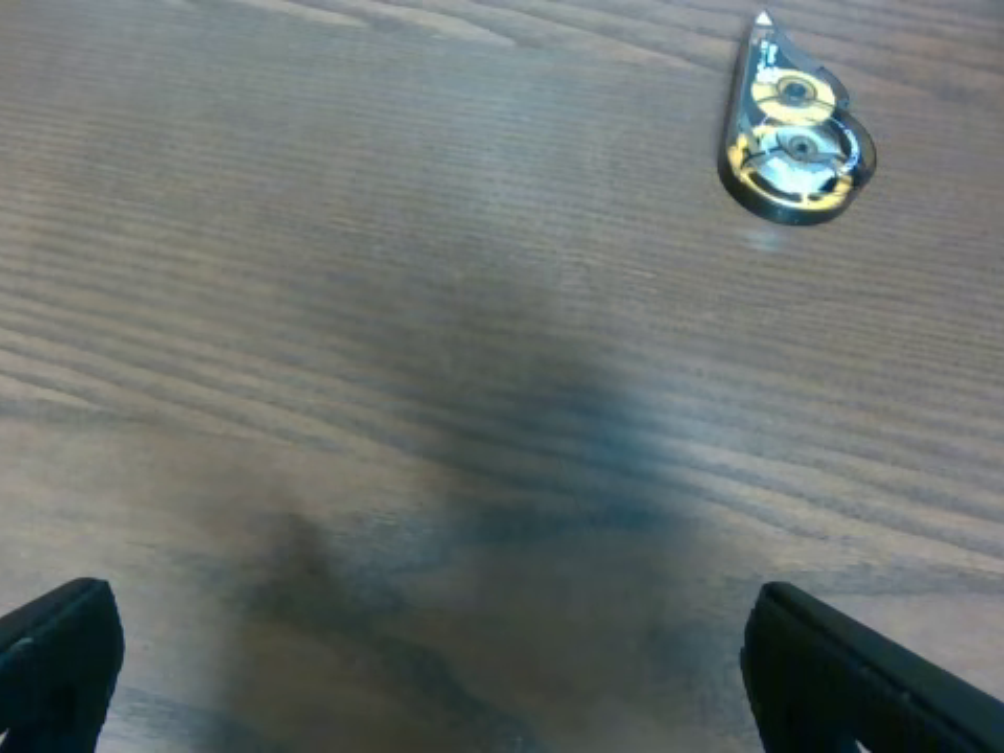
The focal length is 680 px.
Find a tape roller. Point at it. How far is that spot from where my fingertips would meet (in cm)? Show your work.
Where the fingertips would meet: pixel (421, 618), depth ≈ 9.5 cm
Tape roller: pixel (795, 149), depth ≈ 22.5 cm
Forward = object depth − fingertip depth = 22.5 − 9.5 = 13.0 cm
Right of the fingertips ≈ 12.4 cm
Down from the fingertips ≈ -11.0 cm
Total distance = √(forward² + right² + down²) = √(13.0² + 12.4² + (-11.0)²) = 21.1 cm
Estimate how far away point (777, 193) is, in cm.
22.1
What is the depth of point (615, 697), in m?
0.161
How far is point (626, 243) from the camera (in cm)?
22.2
